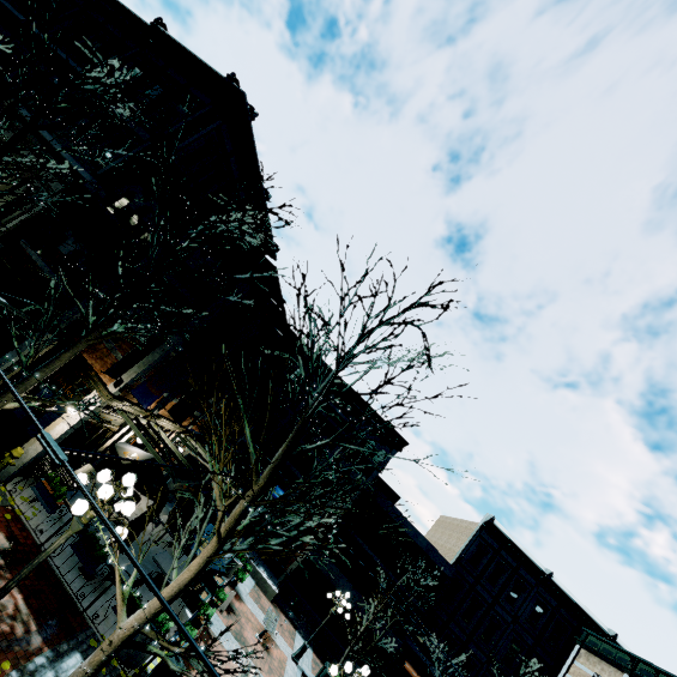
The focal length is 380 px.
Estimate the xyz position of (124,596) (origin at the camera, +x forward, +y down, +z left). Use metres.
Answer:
(6.74, 4.46, 3.72)

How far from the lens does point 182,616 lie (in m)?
13.1

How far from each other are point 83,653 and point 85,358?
7408mm

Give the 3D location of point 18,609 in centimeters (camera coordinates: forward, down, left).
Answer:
(808, 563, 666)

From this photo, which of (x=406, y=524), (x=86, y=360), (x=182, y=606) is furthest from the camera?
(x=406, y=524)

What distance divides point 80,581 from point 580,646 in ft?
91.9

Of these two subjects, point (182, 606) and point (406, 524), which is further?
point (406, 524)

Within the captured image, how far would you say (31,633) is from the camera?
7.94 m

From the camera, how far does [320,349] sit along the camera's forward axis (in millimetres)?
8429

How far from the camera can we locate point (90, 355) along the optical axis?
11.9 m

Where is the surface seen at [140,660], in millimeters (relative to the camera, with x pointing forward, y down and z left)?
(9176, 7549, 4638)

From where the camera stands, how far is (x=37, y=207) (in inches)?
524

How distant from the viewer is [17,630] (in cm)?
770

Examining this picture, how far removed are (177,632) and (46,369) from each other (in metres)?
7.45

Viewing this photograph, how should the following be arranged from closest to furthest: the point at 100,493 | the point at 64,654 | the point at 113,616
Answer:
the point at 100,493
the point at 64,654
the point at 113,616

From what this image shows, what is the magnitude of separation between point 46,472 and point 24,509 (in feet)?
3.62

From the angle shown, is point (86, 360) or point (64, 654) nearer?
point (64, 654)

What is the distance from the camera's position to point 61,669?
7864mm

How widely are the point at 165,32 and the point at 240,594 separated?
2590cm

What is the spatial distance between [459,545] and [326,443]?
102ft

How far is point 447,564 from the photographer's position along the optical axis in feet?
88.5

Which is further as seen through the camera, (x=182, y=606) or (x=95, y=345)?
(x=182, y=606)

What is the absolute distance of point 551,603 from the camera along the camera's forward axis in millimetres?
27491
